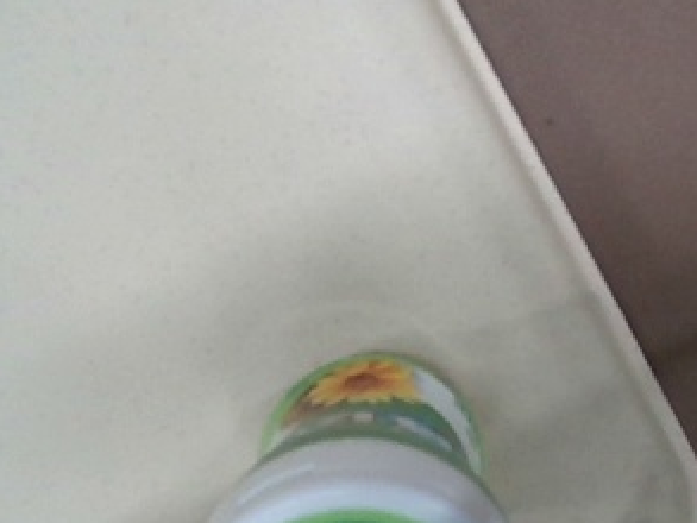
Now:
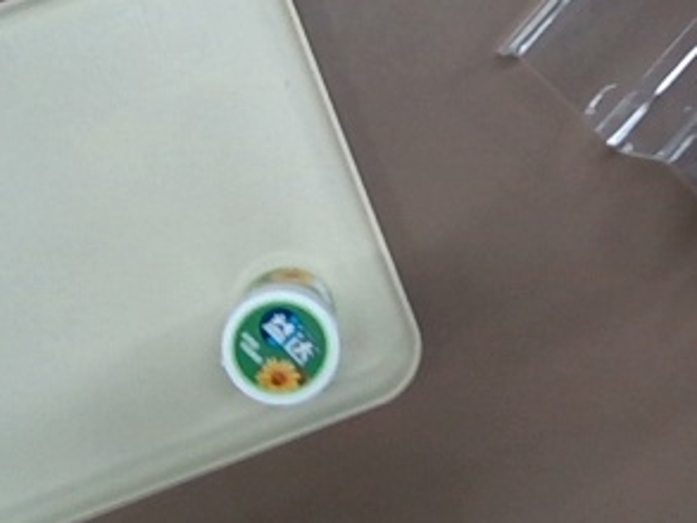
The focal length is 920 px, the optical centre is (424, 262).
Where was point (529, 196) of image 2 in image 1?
out of view
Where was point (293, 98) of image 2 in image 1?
out of view
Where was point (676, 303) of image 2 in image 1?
out of view
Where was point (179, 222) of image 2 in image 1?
[118, 263]
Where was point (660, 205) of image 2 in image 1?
out of view
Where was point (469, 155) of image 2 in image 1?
out of view
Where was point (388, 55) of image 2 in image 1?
out of view
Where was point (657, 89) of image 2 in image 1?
out of view
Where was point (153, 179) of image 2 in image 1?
[47, 174]
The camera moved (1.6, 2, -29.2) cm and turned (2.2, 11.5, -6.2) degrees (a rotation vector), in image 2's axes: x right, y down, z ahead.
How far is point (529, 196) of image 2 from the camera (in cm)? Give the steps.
Match in image 1: out of view, so can't triangulate
Depth: about 50.9 cm
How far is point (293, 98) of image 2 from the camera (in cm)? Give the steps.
Match in image 1: out of view, so can't triangulate
Depth: about 48.7 cm
